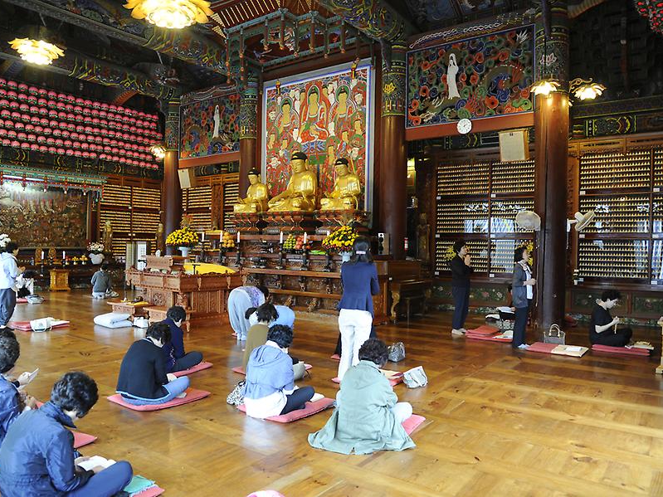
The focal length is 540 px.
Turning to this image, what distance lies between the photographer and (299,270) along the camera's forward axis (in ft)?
27.4

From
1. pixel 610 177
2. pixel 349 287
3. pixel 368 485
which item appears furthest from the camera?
pixel 610 177

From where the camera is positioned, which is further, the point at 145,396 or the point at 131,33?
the point at 131,33

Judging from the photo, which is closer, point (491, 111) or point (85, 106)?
point (491, 111)

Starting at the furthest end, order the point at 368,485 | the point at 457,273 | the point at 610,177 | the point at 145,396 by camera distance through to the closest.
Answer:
the point at 610,177, the point at 457,273, the point at 145,396, the point at 368,485

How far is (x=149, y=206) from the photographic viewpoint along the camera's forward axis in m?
14.4

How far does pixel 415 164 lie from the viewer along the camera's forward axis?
10.2 metres

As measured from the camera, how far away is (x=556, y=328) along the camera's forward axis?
253 inches

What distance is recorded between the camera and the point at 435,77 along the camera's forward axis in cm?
843

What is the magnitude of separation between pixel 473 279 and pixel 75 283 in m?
9.00

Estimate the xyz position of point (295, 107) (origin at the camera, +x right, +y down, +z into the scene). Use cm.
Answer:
(-68, -269, 1023)

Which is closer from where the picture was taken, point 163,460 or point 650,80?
point 163,460

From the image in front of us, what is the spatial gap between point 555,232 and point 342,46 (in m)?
3.95

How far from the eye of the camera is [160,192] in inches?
573

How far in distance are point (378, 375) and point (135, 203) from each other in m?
12.5

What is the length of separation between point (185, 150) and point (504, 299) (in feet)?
24.5

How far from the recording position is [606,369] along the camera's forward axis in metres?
5.12

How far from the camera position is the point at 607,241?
27.8ft

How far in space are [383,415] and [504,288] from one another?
6658 mm

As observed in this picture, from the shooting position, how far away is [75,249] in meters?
12.7

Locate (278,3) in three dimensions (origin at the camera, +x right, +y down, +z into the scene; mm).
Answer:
(-756, -3479, 7627)

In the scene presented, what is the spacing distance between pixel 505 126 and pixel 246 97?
5259mm

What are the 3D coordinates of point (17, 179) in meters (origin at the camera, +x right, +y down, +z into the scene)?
(-6.99, -1.53, 11.82)
